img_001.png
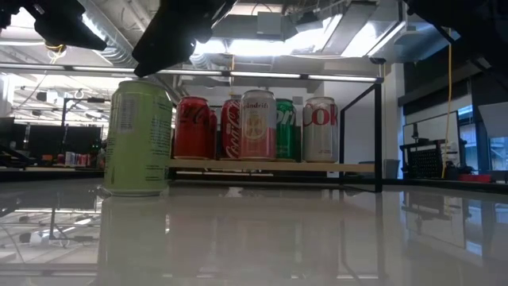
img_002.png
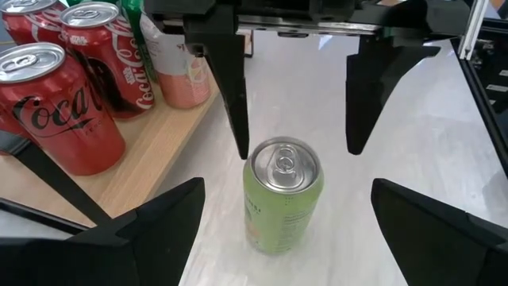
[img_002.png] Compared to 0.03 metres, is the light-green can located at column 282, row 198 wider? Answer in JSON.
{"estimate": true}
